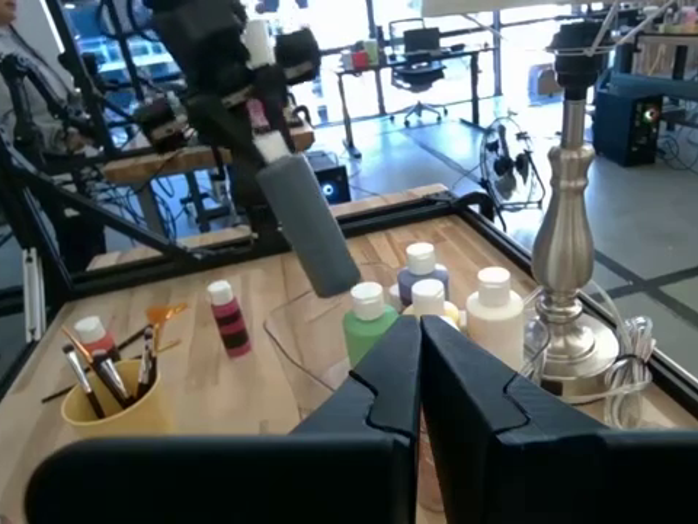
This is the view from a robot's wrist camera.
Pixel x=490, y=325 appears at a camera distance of 384 mm.
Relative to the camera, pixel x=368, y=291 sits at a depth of 399 mm.
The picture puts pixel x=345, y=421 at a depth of 61 mm.
